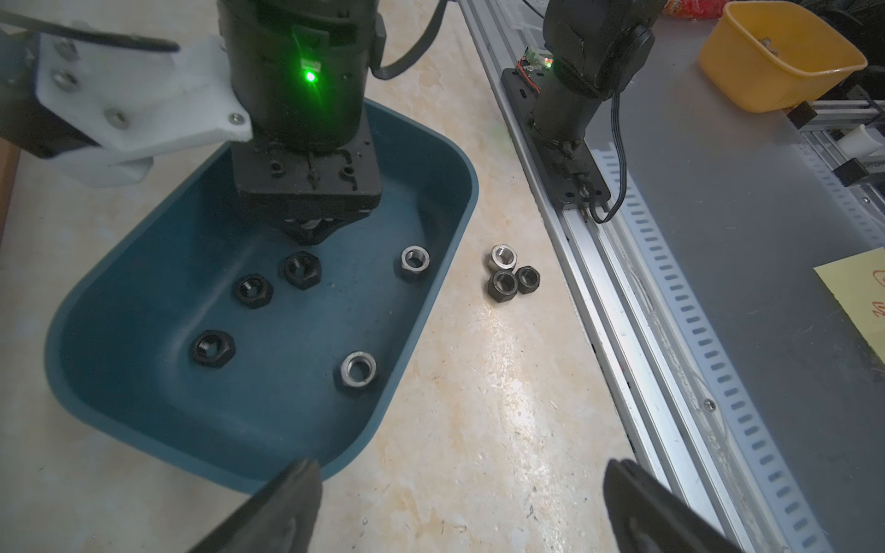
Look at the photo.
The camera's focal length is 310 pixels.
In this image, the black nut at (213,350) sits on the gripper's left.
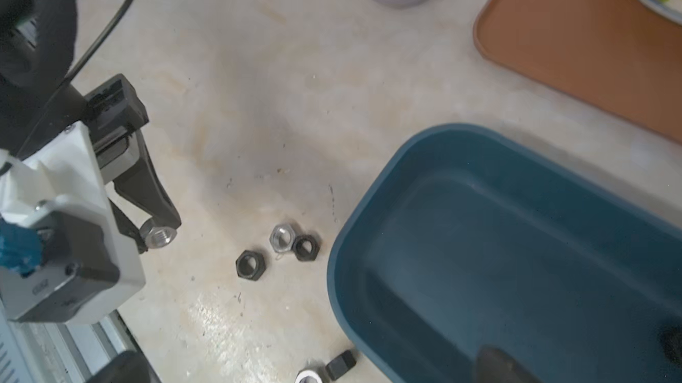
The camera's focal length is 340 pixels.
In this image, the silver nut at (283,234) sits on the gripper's left.
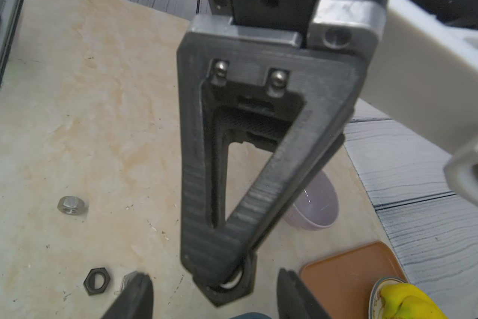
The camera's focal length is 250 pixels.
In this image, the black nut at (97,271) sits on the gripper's left.
